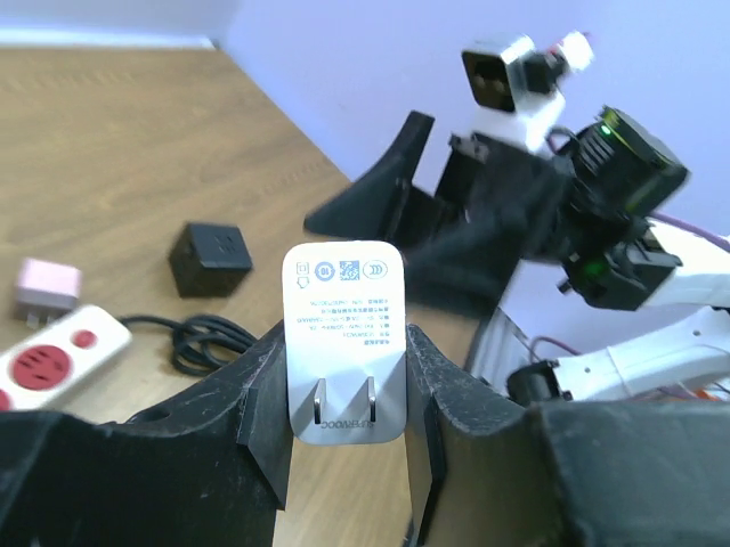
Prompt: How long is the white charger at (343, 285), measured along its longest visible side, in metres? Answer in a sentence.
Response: The longest side of the white charger at (343, 285) is approximately 0.055 metres.

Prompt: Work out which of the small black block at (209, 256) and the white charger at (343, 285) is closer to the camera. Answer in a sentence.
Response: Of the small black block at (209, 256) and the white charger at (343, 285), the camera is closer to the white charger.

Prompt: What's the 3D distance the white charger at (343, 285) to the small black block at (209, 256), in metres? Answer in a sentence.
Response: distance from the white charger at (343, 285) to the small black block at (209, 256) is roughly 0.349 metres

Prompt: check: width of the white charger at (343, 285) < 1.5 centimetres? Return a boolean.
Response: False

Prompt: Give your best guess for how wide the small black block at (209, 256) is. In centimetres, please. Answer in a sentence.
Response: For the small black block at (209, 256), the width is 8.3 centimetres.

